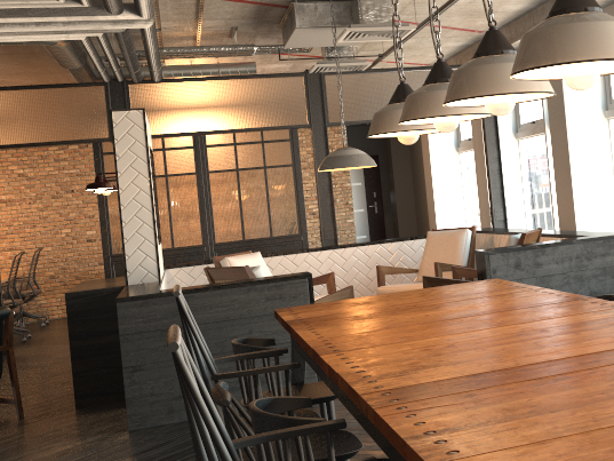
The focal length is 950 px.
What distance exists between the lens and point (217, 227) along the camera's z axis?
11742mm

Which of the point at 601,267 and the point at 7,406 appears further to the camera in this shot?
the point at 7,406

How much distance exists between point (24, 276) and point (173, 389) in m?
9.21

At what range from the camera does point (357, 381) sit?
270 cm

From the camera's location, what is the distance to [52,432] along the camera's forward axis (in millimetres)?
6802

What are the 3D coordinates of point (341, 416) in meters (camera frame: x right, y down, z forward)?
(0.23, 1.11, 5.92)

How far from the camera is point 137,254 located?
761cm

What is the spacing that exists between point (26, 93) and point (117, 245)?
79.6 inches

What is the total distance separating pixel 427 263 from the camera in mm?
9477

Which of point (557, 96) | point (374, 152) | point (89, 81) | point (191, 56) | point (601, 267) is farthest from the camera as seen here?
point (374, 152)

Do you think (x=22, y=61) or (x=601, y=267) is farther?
(x=22, y=61)

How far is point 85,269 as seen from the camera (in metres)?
15.3

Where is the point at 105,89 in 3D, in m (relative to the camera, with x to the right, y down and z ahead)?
(-1.95, -1.44, 10.52)

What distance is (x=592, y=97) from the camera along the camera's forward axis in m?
9.07

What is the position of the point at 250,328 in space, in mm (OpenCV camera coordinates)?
(-323, 631, 6536)

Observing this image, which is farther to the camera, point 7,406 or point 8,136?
point 8,136

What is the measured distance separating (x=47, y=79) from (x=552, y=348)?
10891mm

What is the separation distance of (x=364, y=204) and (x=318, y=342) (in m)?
14.8

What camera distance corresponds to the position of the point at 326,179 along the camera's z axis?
1081 cm

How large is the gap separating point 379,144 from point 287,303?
1206cm

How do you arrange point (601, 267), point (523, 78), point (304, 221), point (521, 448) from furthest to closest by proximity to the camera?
point (304, 221)
point (601, 267)
point (523, 78)
point (521, 448)

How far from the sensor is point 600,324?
3069 millimetres

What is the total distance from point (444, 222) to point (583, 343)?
1196 centimetres
